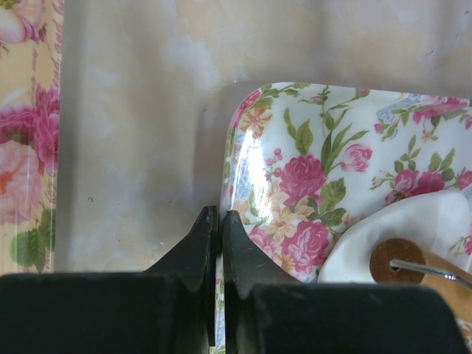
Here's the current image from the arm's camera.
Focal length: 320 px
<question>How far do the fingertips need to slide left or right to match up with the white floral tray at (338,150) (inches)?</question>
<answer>Right: 2.4 inches</answer>
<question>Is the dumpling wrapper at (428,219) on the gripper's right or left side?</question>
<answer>Right</answer>
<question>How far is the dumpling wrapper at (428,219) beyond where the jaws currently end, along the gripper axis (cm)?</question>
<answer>2.1 centimeters</answer>
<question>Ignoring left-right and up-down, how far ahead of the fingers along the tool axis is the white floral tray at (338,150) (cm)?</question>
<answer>3.4 centimeters</answer>
